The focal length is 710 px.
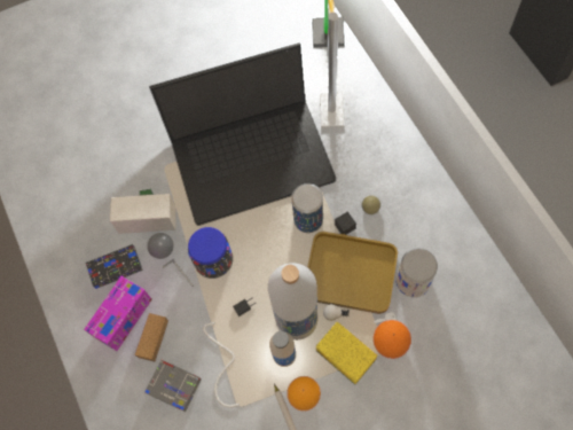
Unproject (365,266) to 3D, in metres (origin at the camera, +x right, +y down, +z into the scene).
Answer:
(0.168, 0.111, 1.516)

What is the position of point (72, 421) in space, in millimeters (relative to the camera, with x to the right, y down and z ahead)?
(-672, 648, 2271)

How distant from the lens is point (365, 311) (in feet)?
4.851

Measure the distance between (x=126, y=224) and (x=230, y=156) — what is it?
0.281 m

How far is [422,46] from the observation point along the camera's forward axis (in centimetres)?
152.2

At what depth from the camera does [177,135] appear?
1631 millimetres

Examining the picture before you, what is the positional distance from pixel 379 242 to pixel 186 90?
52.6 cm

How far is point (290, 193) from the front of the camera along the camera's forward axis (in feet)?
5.188

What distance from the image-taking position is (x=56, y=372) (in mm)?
2333

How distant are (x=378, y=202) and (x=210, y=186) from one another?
1.244ft

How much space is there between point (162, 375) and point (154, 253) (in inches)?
9.99

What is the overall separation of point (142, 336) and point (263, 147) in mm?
498

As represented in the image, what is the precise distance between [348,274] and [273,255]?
16.9 cm

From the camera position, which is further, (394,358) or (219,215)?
(219,215)

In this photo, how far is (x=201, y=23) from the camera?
179.3 cm

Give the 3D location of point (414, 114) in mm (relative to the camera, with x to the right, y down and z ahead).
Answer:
(312, -247, 1713)

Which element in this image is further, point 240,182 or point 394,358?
point 240,182

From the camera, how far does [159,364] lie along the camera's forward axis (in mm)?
1435

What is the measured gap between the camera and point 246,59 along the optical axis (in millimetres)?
1485

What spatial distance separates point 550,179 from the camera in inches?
98.77
